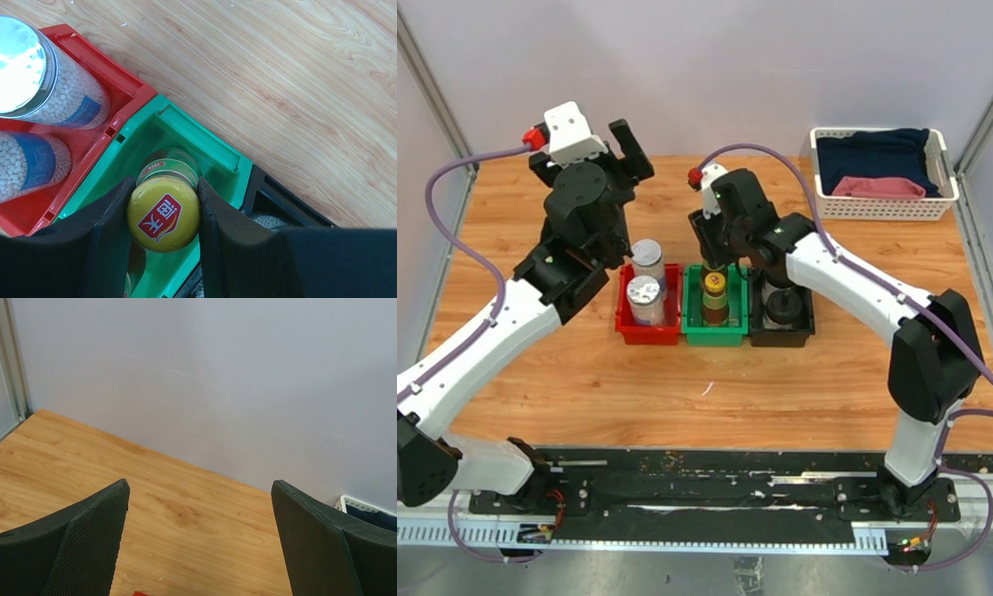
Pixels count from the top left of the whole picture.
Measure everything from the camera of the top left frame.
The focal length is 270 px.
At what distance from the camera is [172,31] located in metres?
0.300

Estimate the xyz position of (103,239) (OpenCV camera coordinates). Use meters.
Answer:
(-0.030, 0.029, 0.082)

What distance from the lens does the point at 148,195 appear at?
0.107m

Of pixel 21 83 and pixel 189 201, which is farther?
pixel 21 83

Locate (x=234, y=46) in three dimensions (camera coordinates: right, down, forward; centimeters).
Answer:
(4.1, -11.6, 30.7)

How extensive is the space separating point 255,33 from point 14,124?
0.930 ft

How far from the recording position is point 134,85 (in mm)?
264

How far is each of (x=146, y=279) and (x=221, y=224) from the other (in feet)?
0.763

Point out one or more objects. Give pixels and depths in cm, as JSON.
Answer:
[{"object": "red bin", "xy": [119, 87], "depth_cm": 25.3}, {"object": "brown bottle", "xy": [163, 213], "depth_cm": 10.7}, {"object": "green bin", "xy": [206, 146], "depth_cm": 26.5}]

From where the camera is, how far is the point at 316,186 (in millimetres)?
319

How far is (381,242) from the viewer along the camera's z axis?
3.4 centimetres

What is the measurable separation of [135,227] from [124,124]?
0.132 metres

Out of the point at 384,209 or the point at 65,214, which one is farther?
the point at 384,209

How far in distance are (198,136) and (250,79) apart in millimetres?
100

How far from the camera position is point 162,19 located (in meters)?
0.298

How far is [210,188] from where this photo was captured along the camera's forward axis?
0.398 ft

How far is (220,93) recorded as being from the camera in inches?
12.06
